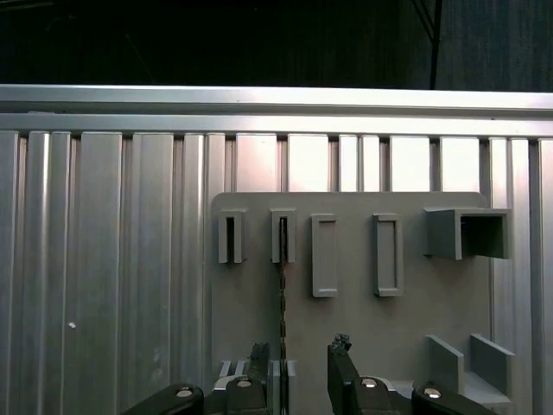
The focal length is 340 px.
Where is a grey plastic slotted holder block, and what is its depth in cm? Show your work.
Pixel: (444, 302)
Endpoints: (211, 304), (489, 302)
Size in the image = sqrt((489 - 211)**2 + (304 - 302)**2) = 278 px
Actual size ~ 21.0 cm
Distance from the camera = focal length * actual size / size in the image = 340 * 21.0 / 278 = 25.7 cm
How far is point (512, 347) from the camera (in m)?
0.262
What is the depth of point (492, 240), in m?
0.231
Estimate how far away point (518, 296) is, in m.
0.263
